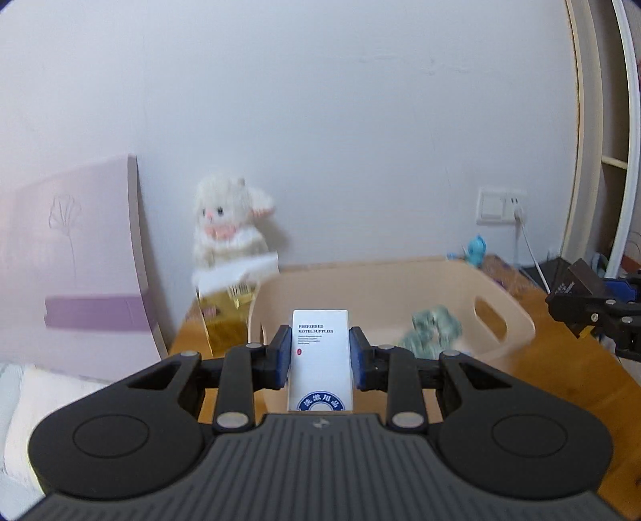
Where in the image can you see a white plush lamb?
(228,225)

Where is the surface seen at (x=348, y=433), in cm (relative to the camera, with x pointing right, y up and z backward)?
(0.6, -3.7, -5.6)

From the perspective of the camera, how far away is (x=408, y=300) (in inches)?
16.65

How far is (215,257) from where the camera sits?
1.649 feet

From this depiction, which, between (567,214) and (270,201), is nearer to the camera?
(270,201)

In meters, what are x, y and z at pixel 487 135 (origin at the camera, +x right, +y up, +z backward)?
(0.394, 0.299, -0.583)

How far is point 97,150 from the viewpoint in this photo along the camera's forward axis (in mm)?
501

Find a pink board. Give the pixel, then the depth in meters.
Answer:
[76, 257], 0.512 meters

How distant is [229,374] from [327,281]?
316 mm

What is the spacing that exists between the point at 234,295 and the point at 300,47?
0.484 metres

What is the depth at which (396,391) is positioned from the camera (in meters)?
0.074

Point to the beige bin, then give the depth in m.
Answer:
(401,281), 0.410 m

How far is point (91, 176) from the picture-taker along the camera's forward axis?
0.486 metres

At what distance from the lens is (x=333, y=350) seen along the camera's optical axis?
13.5 centimetres

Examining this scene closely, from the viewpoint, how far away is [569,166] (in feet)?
2.059

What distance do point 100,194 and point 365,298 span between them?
1.867 feet

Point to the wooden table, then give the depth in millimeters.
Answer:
[561, 361], 335 millimeters

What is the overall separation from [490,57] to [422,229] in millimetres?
472

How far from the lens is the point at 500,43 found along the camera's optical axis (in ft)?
1.583

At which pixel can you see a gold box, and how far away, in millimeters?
(224, 325), 395 millimeters

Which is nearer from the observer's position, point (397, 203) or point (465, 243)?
point (397, 203)

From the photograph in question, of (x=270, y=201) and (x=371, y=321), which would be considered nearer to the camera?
(x=371, y=321)
